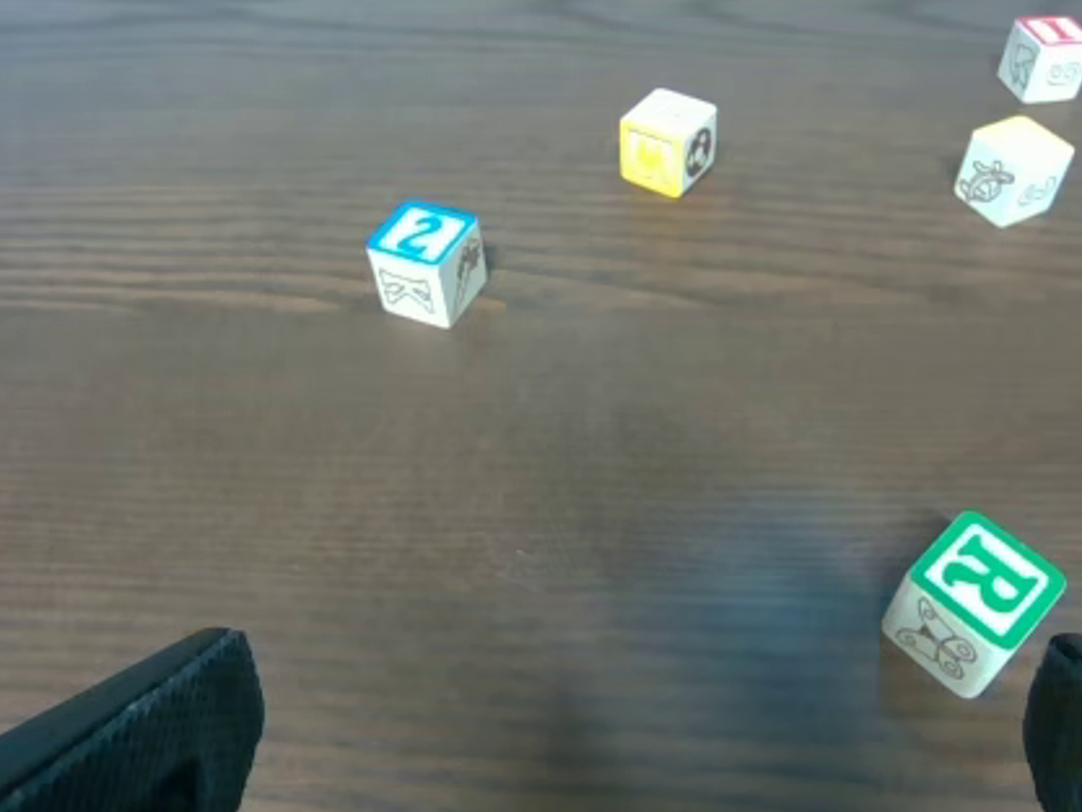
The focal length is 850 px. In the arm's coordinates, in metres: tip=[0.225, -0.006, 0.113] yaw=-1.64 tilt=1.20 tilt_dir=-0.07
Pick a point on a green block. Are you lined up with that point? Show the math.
Green block: pixel (974, 600)
Where the gripper would land if it went straight down: below the image
Gap right in the image: about 0.083 m
Gap up in the image: about 0.059 m
Image right, in the arm's axes = (cos(yaw), sin(yaw)) = (cos(-1.64), sin(-1.64)) = (-0.069, -0.998)
Image up, in the arm's axes = (-sin(yaw), cos(yaw)) = (0.998, -0.069)
Move = gap right * image right + gap up * image up = 0.083 * (-0.069, -0.998) + 0.059 * (0.998, -0.069) = (0.053, -0.087) m
New position = tip + move = (0.225, -0.006) + (0.053, -0.087) = (0.278, -0.093) m
Distance to move = sqrt(0.053^2 + (-0.087)^2) = 0.102 m
Lined up (within 0.02 m)? 0.102 >= 0.02, so no
